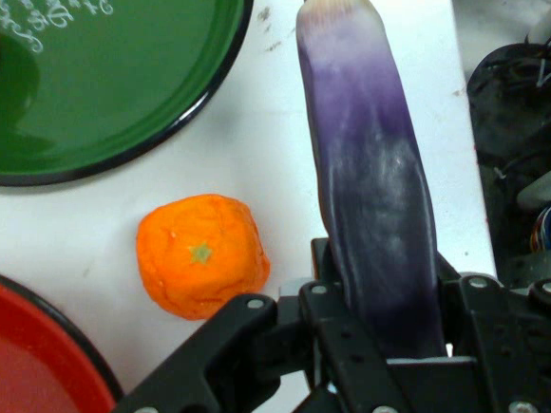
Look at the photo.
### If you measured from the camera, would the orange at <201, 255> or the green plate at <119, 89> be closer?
the orange

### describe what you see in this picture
a black gripper holds a purple eggplant over a white table with an orange, part of a green plate and part of a red plate on it.

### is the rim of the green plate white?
no, the green plate's rim is black.

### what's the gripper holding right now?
it's holding a long purple eggplant.

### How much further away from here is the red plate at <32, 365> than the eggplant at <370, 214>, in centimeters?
12.2 cm

